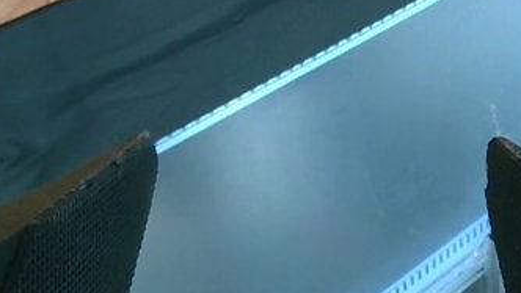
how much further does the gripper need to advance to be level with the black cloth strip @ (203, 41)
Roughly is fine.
187 mm
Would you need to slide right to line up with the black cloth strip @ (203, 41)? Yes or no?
no
